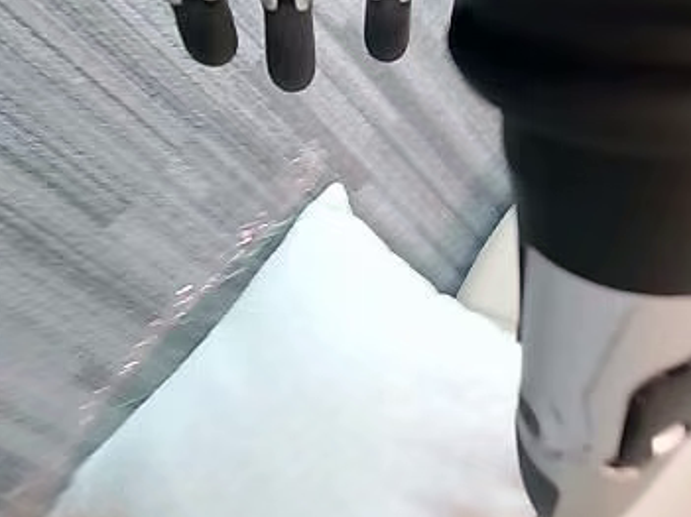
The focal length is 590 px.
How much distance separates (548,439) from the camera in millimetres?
89

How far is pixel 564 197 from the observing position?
0.208 feet

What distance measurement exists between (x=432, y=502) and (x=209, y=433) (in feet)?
0.683

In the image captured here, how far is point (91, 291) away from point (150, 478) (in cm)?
17.4

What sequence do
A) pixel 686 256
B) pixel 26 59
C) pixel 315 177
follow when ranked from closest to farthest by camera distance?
pixel 686 256 → pixel 26 59 → pixel 315 177

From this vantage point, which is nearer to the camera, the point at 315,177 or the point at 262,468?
the point at 262,468

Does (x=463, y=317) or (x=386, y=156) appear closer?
(x=463, y=317)

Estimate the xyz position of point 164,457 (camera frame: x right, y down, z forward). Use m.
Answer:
(-0.159, 0.174, 0.572)

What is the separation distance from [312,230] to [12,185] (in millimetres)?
274

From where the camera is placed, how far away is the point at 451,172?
0.765m

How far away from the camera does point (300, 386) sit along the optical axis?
0.542m

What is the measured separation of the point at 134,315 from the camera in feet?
1.935

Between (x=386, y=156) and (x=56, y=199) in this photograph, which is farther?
(x=386, y=156)

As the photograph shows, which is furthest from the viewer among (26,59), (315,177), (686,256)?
(315,177)

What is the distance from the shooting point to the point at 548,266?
0.073 metres

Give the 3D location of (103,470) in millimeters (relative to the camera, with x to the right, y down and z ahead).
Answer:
(-221, 192, 599)

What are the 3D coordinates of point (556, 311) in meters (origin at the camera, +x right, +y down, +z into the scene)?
(0.027, 0.007, 0.075)

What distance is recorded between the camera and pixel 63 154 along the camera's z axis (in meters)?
0.537

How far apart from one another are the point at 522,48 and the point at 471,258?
2.557 ft

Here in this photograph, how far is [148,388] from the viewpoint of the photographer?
60.9cm

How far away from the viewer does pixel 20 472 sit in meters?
0.572

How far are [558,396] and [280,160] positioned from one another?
574mm

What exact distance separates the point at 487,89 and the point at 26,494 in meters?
0.633
